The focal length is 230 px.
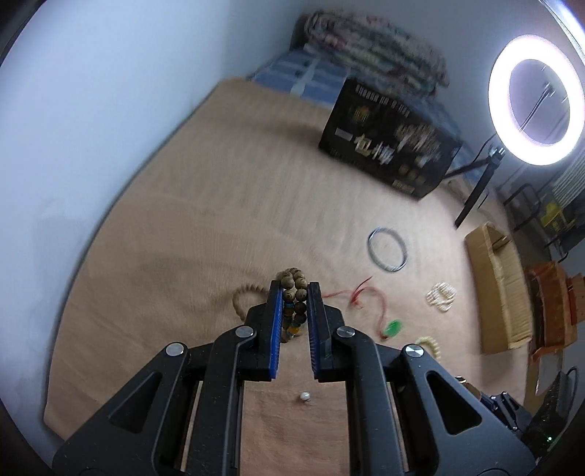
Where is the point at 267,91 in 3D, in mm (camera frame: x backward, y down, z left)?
(-462, -333, 60)

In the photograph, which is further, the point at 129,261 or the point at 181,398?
the point at 129,261

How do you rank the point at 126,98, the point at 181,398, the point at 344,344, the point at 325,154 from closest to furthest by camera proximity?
the point at 181,398 → the point at 344,344 → the point at 126,98 → the point at 325,154

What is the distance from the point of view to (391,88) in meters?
0.833

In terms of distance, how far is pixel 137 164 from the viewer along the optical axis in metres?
0.273

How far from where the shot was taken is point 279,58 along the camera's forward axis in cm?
70.8

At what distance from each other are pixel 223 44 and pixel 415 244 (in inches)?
21.33

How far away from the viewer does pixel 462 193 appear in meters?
0.495

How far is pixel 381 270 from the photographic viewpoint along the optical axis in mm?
298

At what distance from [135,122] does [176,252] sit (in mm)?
193

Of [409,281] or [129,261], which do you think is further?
[409,281]

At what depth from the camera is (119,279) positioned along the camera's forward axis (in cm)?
20.2

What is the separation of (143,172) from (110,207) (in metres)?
0.073

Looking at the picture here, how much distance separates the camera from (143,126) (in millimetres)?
250

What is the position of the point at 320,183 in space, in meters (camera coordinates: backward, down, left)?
(-0.352, -0.076, -0.044)

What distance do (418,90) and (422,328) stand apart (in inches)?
44.13

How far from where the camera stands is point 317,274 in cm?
27.1

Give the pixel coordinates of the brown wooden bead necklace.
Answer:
[295, 297]
